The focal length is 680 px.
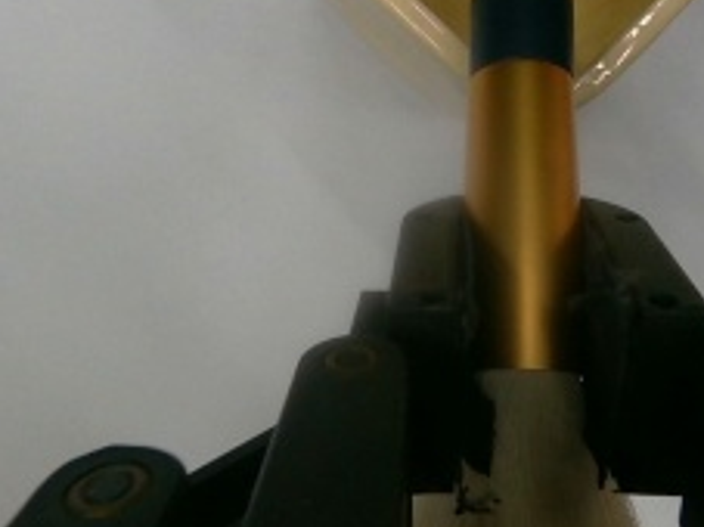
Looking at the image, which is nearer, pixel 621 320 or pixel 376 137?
pixel 621 320

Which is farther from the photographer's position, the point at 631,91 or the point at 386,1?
the point at 631,91

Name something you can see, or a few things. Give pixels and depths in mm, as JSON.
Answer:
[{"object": "brush", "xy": [519, 165], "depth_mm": 93}]

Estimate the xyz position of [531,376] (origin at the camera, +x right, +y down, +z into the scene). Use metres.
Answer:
(0.023, 0.015, 0.085)

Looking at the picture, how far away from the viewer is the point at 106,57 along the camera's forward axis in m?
0.233

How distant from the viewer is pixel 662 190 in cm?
23.6

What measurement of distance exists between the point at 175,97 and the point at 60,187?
4.9cm

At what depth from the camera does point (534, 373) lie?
85mm

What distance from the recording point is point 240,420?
0.257 m

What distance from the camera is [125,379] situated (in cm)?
25.5

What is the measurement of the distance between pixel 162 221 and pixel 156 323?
0.120 ft

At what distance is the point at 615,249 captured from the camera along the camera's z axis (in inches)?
3.29

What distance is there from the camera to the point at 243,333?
251 millimetres

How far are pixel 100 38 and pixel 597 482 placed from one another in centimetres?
21.4

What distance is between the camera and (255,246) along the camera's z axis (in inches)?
9.61

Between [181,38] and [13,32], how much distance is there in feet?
0.173

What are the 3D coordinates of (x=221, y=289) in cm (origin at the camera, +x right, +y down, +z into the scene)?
(-4.5, 0.9, 24.8)
